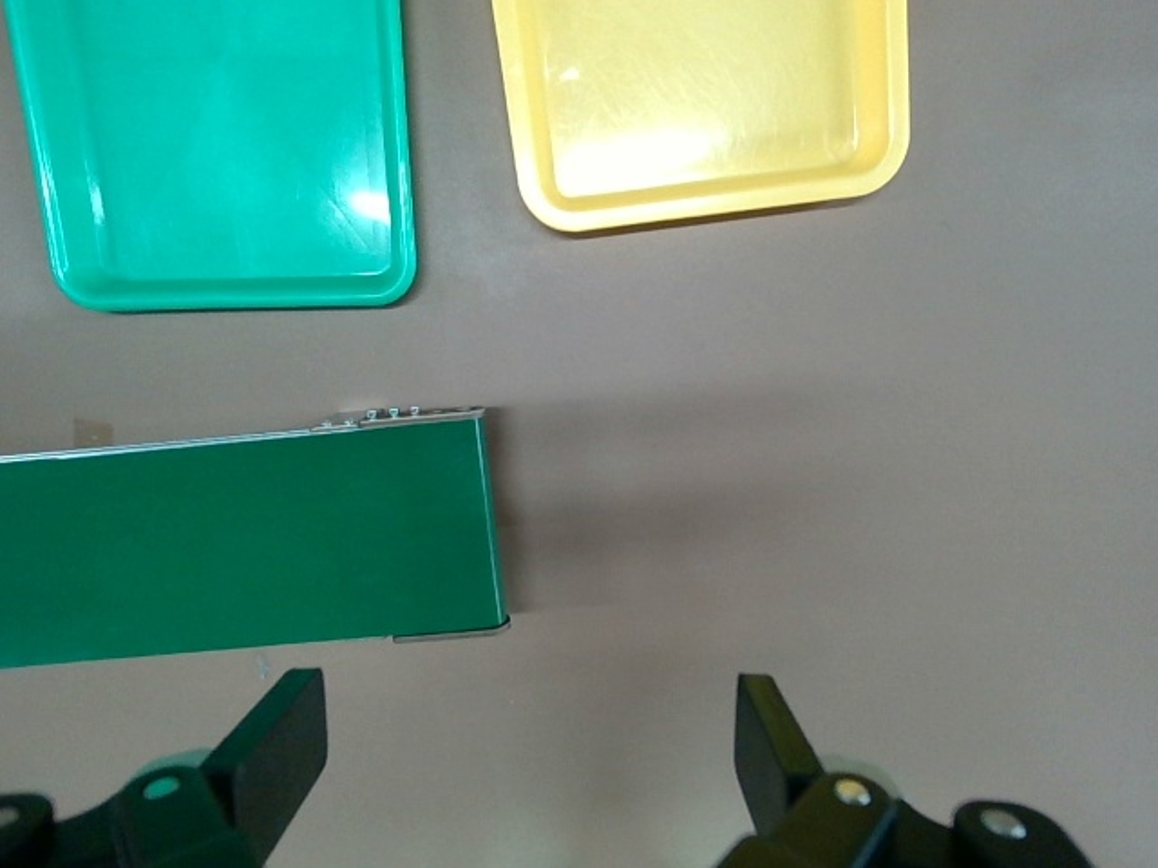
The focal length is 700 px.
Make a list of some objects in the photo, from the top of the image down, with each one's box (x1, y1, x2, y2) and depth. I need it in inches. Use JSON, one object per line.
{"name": "yellow plastic tray", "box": [492, 0, 908, 231], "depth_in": 19.1}
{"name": "green plastic tray", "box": [4, 0, 416, 311], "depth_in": 19.3}
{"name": "green plastic tray", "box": [0, 410, 507, 667], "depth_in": 18.7}

